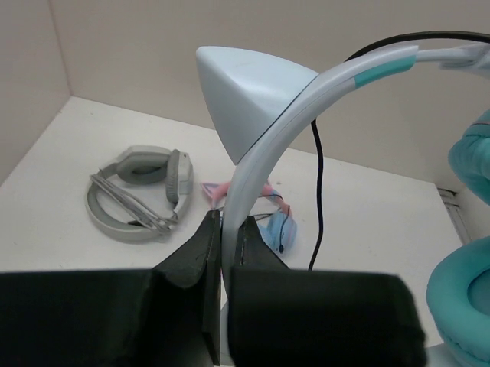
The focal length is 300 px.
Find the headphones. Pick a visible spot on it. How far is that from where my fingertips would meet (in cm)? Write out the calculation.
Where the fingertips would meet: pixel (232, 219), depth ≈ 14.9 cm
Headphones: pixel (143, 164), depth ≈ 60.9 cm
Ahead = object depth - fingertip depth = 60.9 - 14.9 = 46.0 cm
Right of the fingertips ≈ -20.0 cm
Down from the fingertips ≈ -6.0 cm
Distance = sqrt(ahead^2 + right^2 + down^2) = sqrt(46.0^2 + (-20.0)^2 + (-6.0)^2) = 50.5 cm
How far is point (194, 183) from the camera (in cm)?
70.3
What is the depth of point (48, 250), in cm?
52.9
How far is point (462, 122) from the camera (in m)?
0.75
